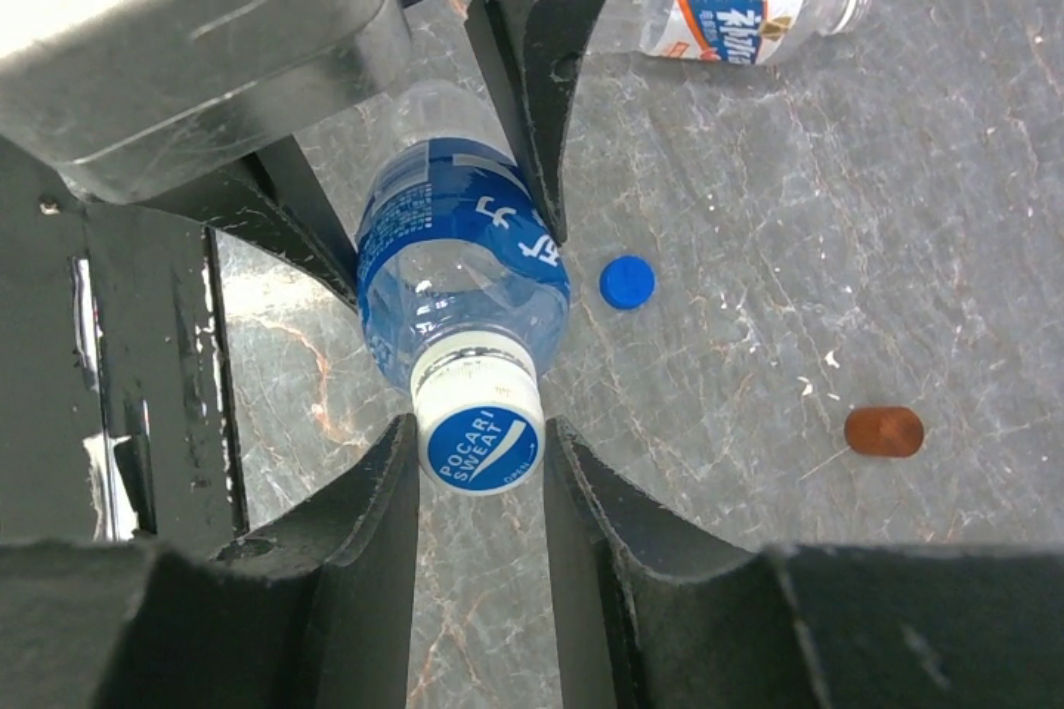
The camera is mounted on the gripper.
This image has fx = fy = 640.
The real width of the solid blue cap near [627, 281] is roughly 1.2 inches.
